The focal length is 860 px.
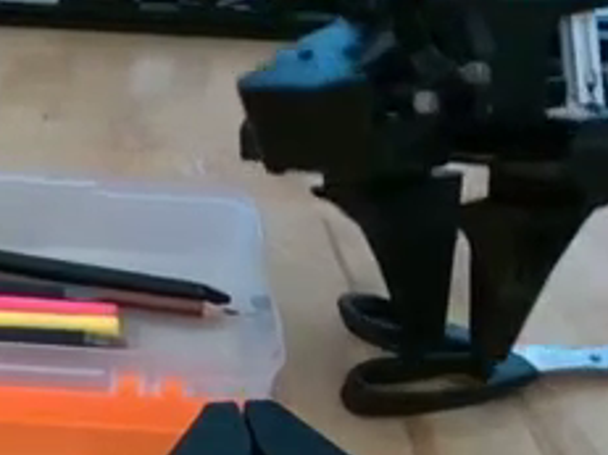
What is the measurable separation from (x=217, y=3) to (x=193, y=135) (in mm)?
244

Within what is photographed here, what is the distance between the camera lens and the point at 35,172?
0.475 m

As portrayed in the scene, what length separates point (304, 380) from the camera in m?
0.348

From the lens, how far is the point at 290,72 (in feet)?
0.910

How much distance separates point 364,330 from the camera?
1.182ft

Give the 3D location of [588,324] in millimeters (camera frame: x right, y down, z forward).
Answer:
(128, 46, 417)

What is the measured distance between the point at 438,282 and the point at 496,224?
0.133ft

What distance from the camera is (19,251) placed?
39.0 centimetres

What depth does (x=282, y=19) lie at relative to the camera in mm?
753

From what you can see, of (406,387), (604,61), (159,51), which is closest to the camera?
(406,387)

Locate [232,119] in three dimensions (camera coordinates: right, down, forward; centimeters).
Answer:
(-5.0, -7.2, 58.1)

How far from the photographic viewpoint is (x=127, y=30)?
2.377ft

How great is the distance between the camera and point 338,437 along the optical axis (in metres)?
0.322

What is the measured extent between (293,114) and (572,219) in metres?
0.095

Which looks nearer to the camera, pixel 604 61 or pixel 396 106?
pixel 396 106

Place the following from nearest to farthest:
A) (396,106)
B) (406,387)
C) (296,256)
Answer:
(396,106)
(406,387)
(296,256)

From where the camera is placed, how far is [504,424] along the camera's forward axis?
0.345 m

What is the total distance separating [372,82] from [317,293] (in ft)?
0.525

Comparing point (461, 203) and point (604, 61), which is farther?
point (604, 61)

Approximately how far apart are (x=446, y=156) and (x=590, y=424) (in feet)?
0.439

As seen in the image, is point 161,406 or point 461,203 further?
point 461,203

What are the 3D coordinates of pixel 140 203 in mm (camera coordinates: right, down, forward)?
(-78, -11, 401)

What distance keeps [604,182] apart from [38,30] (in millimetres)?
553
